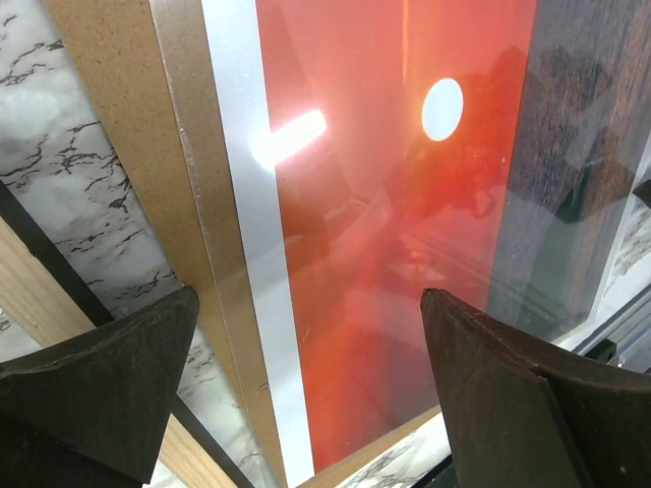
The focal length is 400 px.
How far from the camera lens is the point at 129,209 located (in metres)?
0.13

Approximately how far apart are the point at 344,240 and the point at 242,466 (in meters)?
0.13

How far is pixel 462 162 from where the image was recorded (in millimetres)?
191

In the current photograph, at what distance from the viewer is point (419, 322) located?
0.752 feet

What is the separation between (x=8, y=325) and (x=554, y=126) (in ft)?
0.85

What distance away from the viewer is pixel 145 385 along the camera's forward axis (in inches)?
4.17

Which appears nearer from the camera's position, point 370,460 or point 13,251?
point 13,251

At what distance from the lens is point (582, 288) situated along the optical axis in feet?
1.05

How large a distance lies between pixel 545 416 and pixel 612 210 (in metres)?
0.29

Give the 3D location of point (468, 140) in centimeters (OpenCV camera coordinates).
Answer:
(6.6, -5.1, 18.7)

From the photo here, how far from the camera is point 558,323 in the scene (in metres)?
0.33

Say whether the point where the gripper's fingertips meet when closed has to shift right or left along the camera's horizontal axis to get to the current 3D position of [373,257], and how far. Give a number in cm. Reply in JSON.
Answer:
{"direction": "right", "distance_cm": 2.8}

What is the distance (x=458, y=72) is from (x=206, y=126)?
0.354 feet

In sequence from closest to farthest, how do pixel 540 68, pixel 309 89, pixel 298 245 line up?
pixel 309 89 → pixel 298 245 → pixel 540 68

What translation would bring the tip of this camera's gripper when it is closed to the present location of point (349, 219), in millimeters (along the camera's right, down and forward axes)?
(15, -31, 22)

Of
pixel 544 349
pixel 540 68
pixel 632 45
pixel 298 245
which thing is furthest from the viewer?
pixel 632 45

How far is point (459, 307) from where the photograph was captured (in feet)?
0.39

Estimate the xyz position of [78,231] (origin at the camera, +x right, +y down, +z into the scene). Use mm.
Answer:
(-79, -6, 124)

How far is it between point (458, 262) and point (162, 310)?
16.1cm

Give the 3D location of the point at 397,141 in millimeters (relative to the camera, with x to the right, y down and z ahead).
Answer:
(29, -45, 166)

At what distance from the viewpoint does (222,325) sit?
16.3 centimetres

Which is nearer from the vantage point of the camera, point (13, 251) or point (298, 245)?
point (13, 251)

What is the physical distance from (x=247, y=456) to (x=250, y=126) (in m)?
0.17

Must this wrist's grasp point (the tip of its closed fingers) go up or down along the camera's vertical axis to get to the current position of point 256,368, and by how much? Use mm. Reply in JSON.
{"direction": "down", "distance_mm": 36}

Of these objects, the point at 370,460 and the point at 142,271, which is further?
the point at 370,460

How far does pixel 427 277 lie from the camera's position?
0.705 ft

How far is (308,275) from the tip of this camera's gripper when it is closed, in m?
0.03
